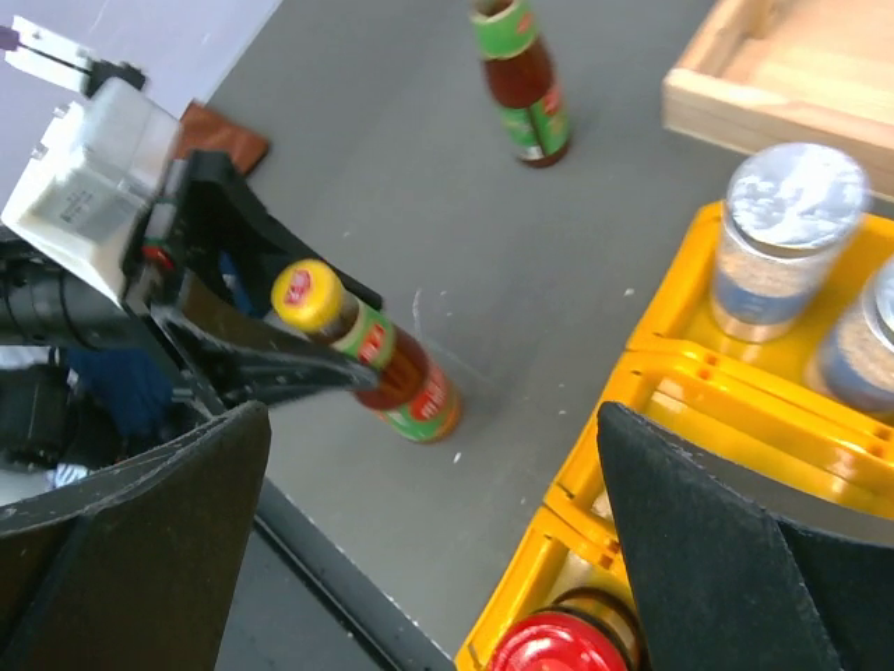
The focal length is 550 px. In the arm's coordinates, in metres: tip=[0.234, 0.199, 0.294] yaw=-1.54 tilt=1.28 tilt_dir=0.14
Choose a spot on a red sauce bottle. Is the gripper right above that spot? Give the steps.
Red sauce bottle: pixel (520, 76)
Spot straight below the gripper: (563, 498)
Offset right in the picture ~ 0.004 m
Offset up in the picture ~ 0.283 m
Picture right, in the arm's axes = (cos(yaw), sin(yaw)) = (cos(-1.54), sin(-1.54)) = (0.031, -1.000)
Picture up, in the arm's axes = (-sin(yaw), cos(yaw)) = (1.000, 0.031)
Move = offset right * picture right + offset up * picture up = 0.004 * (0.031, -1.000) + 0.283 * (1.000, 0.031) = (0.283, 0.005) m
Target = tip + move = (0.234, 0.199) + (0.283, 0.005) = (0.517, 0.204) m
Distance to move = sqrt(0.283**2 + 0.005**2) = 0.283 m
Lined up (within 0.02 m)? 0.283 >= 0.02, so no
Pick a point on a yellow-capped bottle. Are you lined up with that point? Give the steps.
Yellow-capped bottle: pixel (414, 397)
Spot straight below the gripper: (563, 498)
Offset right in the picture ~ -0.072 m
Offset up in the picture ~ 0.053 m
Picture right, in the arm's axes = (cos(yaw), sin(yaw)) = (cos(-1.54), sin(-1.54)) = (0.031, -1.000)
Picture up, in the arm's axes = (-sin(yaw), cos(yaw)) = (1.000, 0.031)
Move = offset right * picture right + offset up * picture up = -0.072 * (0.031, -1.000) + 0.053 * (1.000, 0.031) = (0.051, 0.074) m
Target = tip + move = (0.234, 0.199) + (0.051, 0.074) = (0.285, 0.273) m
Distance to move = sqrt(0.051**2 + 0.074**2) = 0.090 m
Lined up (within 0.02 m)? 0.090 >= 0.02, so no
